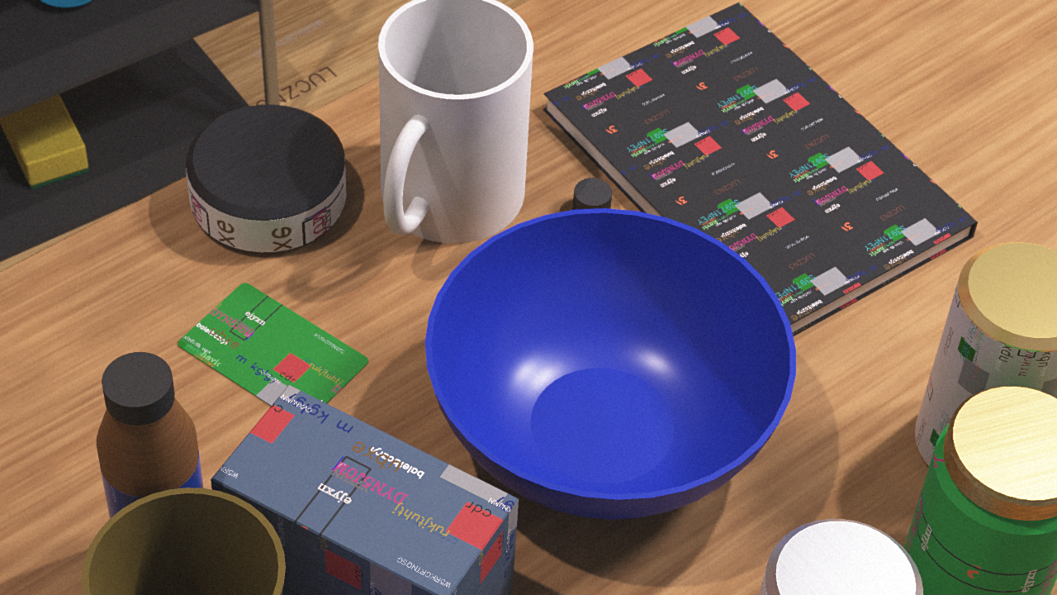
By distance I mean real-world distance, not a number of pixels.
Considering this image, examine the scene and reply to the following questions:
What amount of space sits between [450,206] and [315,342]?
103mm

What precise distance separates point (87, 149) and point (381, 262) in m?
1.215

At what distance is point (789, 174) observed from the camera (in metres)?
1.201

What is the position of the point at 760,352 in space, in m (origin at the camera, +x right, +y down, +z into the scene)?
(0.116, 0.027, 1.082)

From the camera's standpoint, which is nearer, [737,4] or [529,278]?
[529,278]

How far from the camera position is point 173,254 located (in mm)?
1163

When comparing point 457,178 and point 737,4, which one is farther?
point 737,4

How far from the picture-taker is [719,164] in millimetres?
1204

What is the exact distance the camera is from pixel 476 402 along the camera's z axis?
1.083 meters

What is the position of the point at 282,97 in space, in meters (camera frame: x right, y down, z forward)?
(-0.270, -0.219, 2.380)

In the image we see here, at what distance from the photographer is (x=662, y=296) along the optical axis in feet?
3.675

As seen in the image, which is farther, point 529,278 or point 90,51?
point 90,51

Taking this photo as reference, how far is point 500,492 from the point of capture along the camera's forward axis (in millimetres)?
979

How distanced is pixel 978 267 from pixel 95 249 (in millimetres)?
465

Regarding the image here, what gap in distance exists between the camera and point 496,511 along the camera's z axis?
3.189ft

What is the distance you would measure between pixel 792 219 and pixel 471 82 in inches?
7.46

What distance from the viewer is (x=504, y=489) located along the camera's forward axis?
107.4 cm
